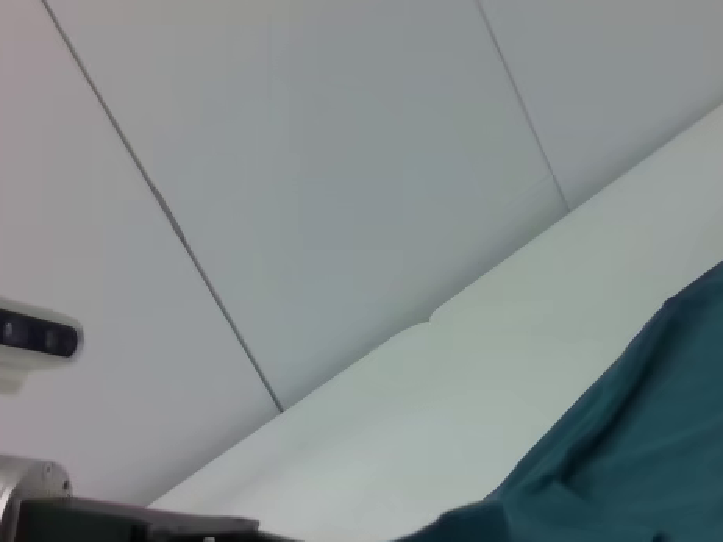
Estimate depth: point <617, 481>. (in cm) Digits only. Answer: 47.9
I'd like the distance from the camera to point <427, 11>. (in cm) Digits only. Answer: 94.3
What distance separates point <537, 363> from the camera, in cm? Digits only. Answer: 68.3
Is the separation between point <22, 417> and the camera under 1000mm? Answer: yes
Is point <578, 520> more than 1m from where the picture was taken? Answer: no
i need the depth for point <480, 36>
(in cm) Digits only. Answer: 97.0
